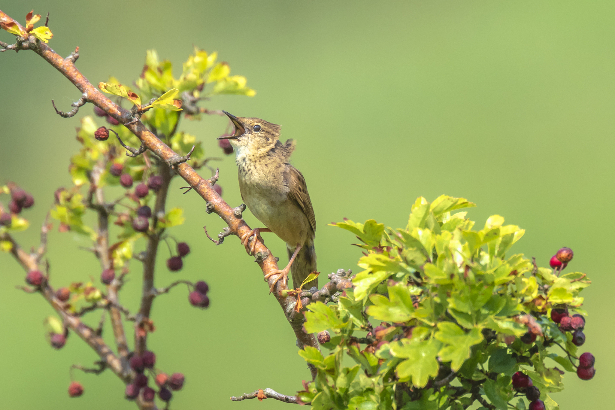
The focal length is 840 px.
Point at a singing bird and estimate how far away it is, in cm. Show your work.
Position in the image: (275, 195)
Edges: (247, 118), (309, 288)
Size in pixels = √((309 - 247)² + (288 - 118)²) = 181 px
Physical size ≈ 11.5 cm
Depth = focal length × physical size / size in pixels = 840 × 11.5 / 181 = 53.4 cm
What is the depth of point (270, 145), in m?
0.541
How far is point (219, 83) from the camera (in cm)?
47.2
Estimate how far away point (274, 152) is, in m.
0.541
